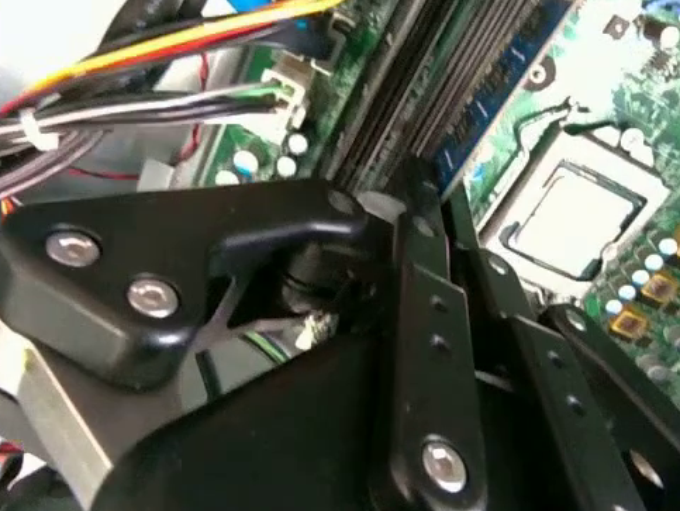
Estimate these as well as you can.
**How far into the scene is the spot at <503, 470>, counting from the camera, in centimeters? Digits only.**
7.8

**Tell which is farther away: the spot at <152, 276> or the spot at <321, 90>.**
spot at <321, 90>

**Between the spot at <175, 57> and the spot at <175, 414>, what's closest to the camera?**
spot at <175, 414>

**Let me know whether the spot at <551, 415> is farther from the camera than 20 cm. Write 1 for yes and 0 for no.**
0

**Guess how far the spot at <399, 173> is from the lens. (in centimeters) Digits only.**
16.0

